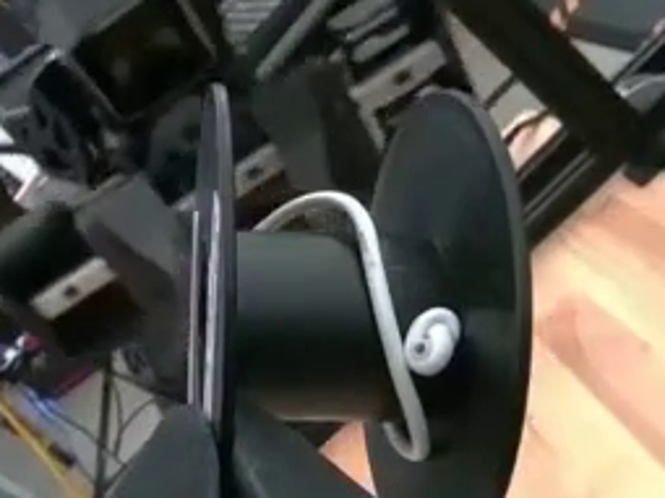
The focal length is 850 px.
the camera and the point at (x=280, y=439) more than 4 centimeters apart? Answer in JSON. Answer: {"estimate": true}
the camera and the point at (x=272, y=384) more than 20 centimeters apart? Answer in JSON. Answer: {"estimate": false}
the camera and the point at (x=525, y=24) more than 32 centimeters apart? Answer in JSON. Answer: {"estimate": true}
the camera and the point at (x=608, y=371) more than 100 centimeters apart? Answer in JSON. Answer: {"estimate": false}
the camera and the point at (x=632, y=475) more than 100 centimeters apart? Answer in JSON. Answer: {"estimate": false}
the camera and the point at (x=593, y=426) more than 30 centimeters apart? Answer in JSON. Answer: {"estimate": true}
